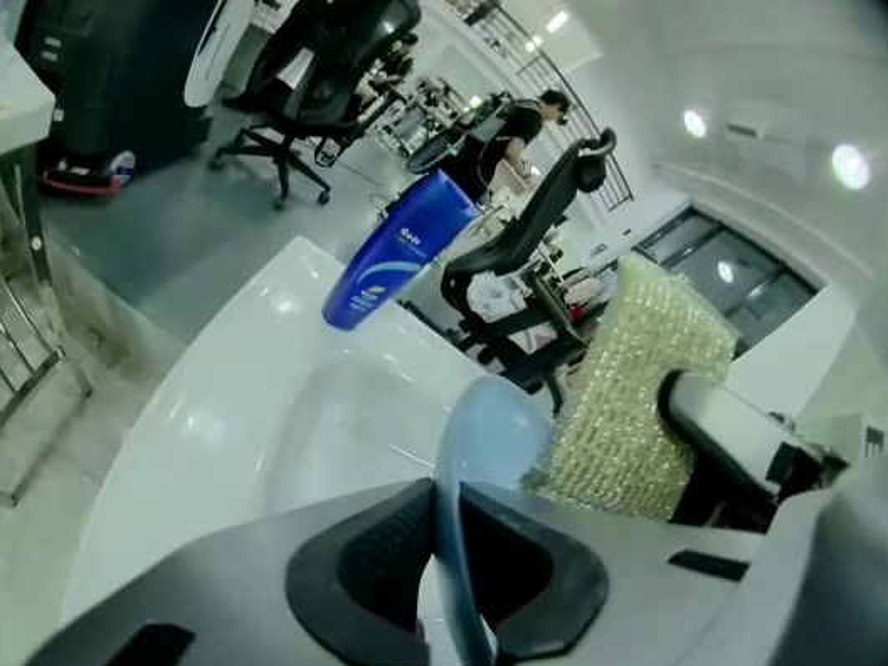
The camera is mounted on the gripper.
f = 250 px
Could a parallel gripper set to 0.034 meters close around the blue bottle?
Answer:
No
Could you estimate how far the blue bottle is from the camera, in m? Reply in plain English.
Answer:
Relative to the camera, the blue bottle sits at a depth of 0.197 meters.
